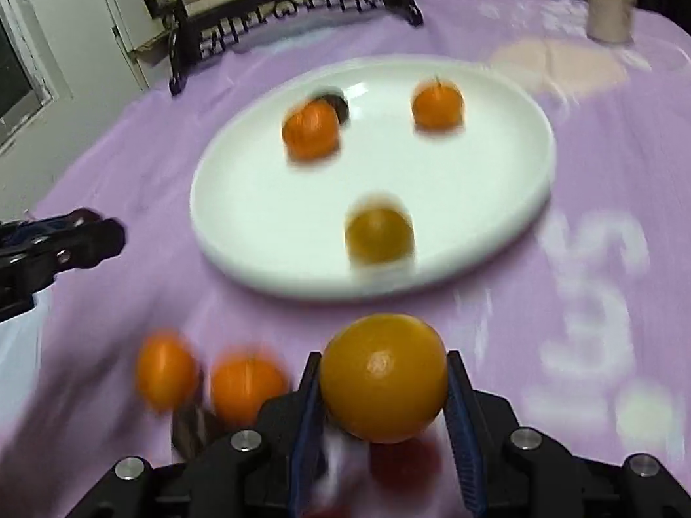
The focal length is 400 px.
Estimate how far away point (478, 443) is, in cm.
7.4
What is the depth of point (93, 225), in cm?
15.0
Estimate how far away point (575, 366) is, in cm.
17.5
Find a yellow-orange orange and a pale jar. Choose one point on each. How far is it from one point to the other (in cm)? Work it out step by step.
Yellow-orange orange: pixel (385, 376), depth ≈ 9.8 cm
Pale jar: pixel (610, 8), depth ≈ 37.0 cm
Gap across the image ≈ 43.9 cm
Depth gap = 37.0 - 9.8 = 27.2 cm
Distance = sqrt(gap across the image^2 + depth gap^2) = sqrt(43.9^2 + 27.2^2) = 51.6 cm
